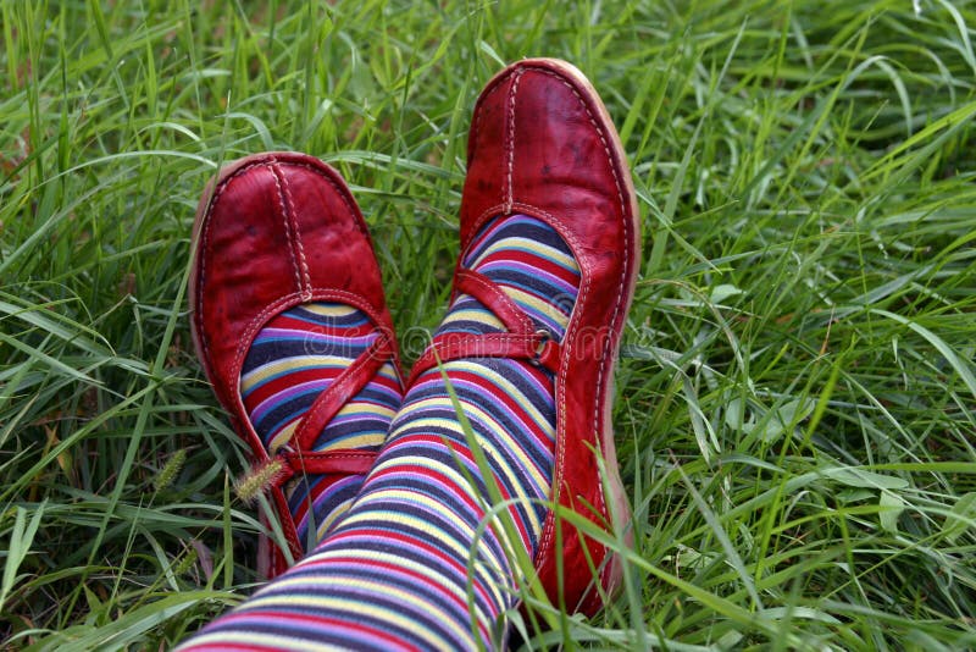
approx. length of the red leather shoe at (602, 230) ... 9.6 inches.
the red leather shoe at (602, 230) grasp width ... 3.1 inches.
